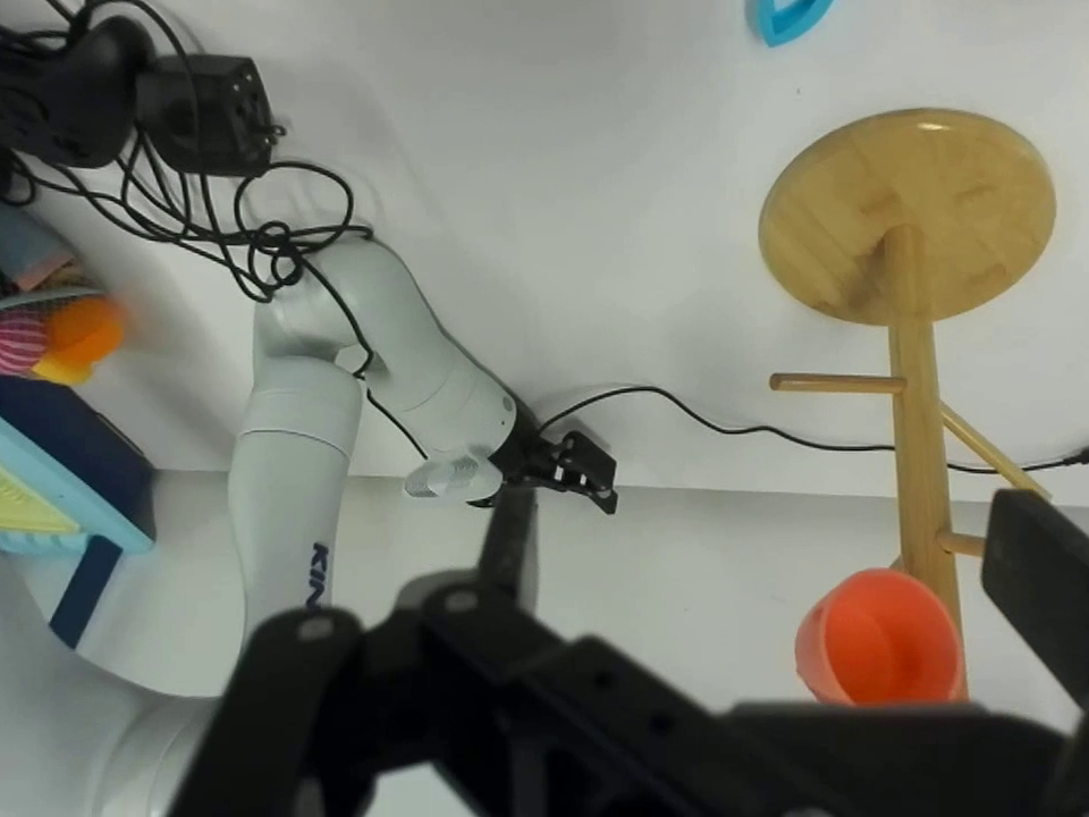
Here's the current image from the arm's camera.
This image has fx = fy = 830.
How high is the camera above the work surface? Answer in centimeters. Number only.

40

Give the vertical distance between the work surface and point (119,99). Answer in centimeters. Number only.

3

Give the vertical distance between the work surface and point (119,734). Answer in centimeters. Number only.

33

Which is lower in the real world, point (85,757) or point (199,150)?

point (199,150)

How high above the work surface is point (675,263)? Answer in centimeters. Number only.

0

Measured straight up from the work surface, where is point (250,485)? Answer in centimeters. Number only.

19

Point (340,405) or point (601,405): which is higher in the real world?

point (340,405)

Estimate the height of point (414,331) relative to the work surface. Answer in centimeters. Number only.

4

